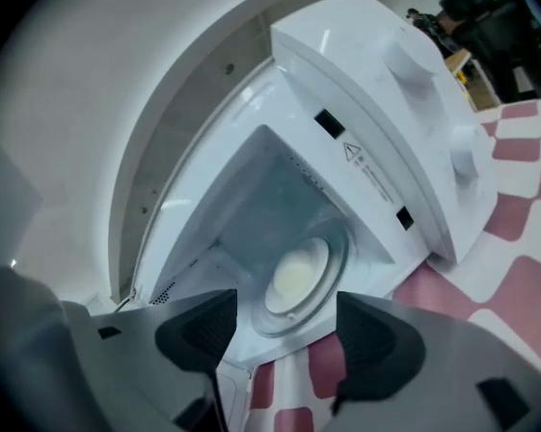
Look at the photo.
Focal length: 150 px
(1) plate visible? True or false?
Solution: True.
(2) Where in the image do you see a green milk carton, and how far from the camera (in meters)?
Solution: Not in this picture.
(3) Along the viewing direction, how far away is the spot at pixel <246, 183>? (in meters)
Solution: 0.321
